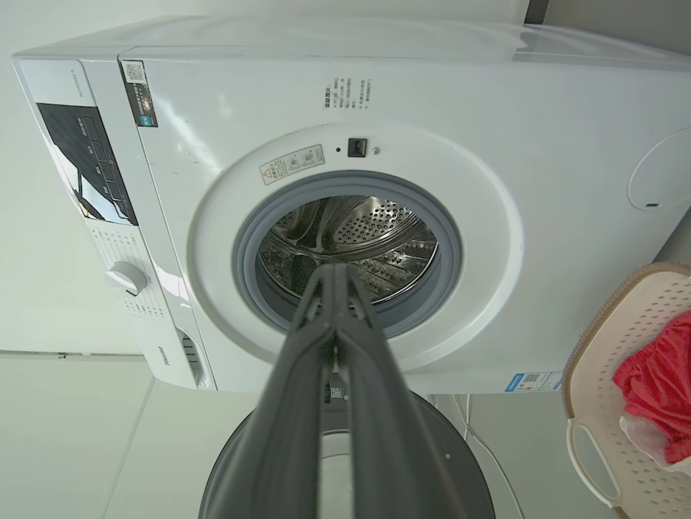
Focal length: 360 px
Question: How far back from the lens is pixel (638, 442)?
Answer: That's 47.5 cm.

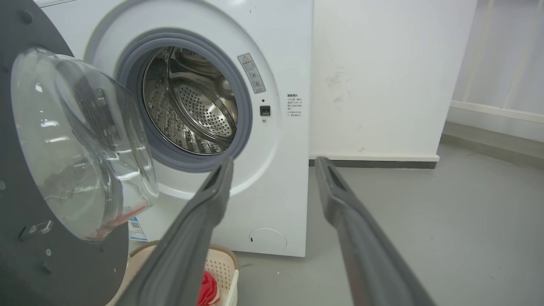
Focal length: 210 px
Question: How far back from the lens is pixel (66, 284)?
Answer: That's 19.4 cm.

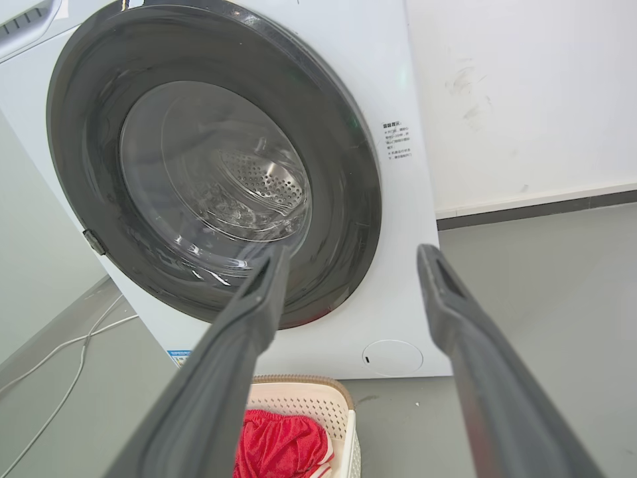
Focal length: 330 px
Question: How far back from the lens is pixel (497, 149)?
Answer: That's 93.5 cm.

